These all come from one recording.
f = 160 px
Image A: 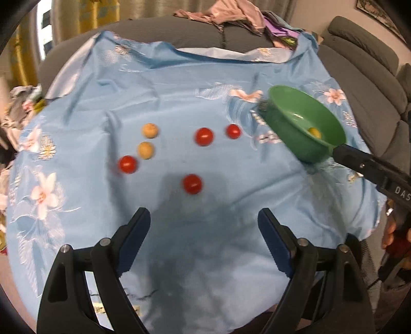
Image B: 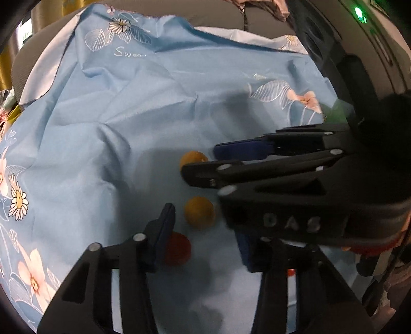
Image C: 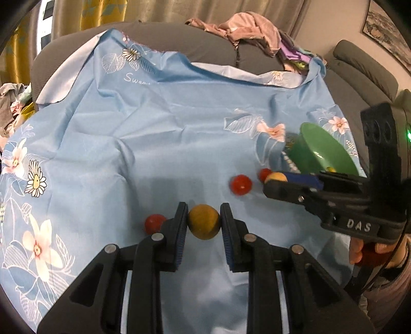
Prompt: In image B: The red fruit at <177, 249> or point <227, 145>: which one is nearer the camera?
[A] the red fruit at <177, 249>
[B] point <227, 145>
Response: A

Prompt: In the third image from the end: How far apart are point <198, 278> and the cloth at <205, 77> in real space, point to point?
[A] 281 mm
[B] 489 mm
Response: B

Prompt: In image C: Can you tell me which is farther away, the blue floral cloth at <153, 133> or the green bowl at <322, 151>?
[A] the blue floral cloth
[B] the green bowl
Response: B

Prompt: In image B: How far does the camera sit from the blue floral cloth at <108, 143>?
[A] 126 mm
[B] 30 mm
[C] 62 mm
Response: A

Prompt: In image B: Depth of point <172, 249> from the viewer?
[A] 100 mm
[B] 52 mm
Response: A

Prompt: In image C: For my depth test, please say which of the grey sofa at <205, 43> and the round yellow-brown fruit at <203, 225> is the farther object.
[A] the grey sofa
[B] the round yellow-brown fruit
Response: A

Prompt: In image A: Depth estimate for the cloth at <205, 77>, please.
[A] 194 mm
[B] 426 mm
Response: B

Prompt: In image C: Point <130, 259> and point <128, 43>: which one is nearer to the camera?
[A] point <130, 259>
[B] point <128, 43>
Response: A

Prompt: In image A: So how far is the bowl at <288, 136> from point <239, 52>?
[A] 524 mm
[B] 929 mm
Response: A

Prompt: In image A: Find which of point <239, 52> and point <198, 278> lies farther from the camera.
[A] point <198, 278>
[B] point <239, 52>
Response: B

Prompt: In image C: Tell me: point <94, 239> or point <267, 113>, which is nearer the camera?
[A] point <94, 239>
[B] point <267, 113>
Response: A

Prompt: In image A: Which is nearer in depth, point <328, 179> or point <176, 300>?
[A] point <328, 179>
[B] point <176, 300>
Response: B

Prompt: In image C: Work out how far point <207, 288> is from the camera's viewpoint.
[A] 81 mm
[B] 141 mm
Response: B

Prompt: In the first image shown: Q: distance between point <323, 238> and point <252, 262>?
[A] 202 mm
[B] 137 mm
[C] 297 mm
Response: B

